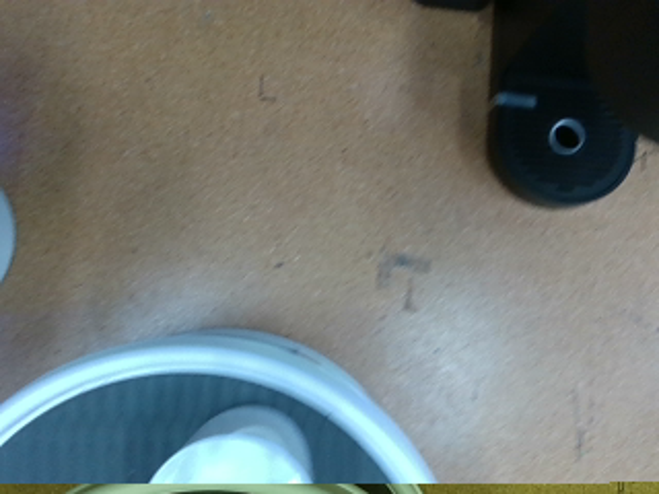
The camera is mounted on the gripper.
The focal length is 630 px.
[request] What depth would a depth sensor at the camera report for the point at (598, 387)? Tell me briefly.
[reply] Somewhere near 53.5 cm.
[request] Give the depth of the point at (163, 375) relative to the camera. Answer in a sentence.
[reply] The depth is 34.2 cm.
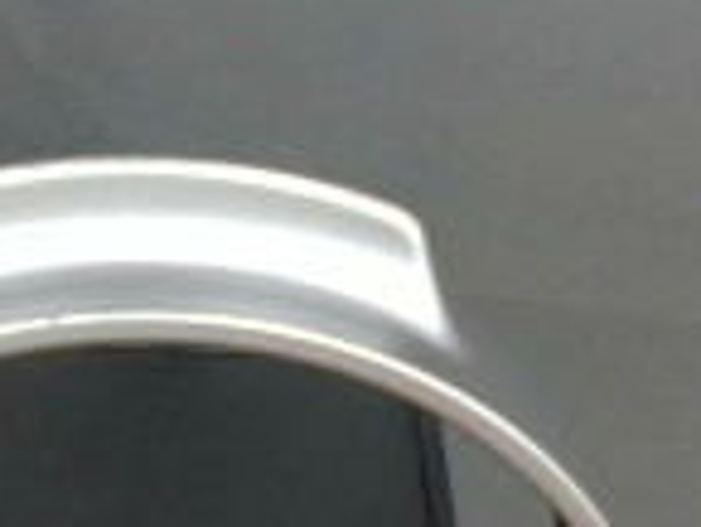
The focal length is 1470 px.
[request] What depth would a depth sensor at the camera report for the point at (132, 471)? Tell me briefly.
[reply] Somewhere near 28.8 cm.
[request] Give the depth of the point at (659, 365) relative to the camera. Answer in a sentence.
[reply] The depth is 53.7 cm.
